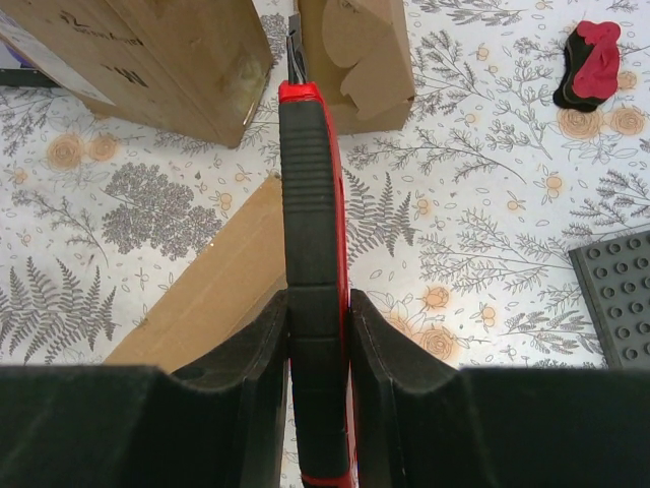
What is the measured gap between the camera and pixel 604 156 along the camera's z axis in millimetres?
351

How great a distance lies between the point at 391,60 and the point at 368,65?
0.062 feet

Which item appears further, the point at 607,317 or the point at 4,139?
the point at 4,139

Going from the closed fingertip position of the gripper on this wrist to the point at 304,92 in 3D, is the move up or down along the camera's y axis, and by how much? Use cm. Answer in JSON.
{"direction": "up", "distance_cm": 6.7}

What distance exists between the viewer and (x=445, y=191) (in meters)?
0.358

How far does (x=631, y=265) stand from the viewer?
0.313 meters

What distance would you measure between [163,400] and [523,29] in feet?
1.497

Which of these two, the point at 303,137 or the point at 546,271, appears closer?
the point at 303,137

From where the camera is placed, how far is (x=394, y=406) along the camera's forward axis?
0.174ft

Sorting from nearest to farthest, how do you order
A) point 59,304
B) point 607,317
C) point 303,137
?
point 303,137
point 607,317
point 59,304

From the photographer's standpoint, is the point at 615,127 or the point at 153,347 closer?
the point at 153,347

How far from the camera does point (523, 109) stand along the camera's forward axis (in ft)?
1.197

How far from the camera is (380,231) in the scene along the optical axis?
358 millimetres

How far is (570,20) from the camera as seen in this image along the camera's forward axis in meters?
0.376

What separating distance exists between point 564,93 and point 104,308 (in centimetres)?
46.6

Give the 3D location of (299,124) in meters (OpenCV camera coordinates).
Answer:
(-0.008, -0.037, 0.121)

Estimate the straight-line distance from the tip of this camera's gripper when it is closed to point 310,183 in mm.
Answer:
48

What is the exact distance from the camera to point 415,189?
361 millimetres

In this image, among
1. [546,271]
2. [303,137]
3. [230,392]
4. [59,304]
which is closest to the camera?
[230,392]

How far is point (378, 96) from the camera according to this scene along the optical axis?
0.297 metres

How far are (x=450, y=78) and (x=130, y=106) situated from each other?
294 millimetres

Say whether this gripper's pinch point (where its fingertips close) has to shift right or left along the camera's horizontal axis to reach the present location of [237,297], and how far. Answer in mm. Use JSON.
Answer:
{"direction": "left", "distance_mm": 57}

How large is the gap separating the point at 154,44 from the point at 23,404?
0.837 ft

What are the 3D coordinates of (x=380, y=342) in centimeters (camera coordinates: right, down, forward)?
(1.3, 2.2, 9.4)

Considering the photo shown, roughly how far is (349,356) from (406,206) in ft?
0.820

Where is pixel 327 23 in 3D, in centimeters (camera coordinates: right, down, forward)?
(0.1, -12.7, 22.4)

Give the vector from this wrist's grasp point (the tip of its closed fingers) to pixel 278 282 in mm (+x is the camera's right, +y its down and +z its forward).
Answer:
(-30, 3, 118)
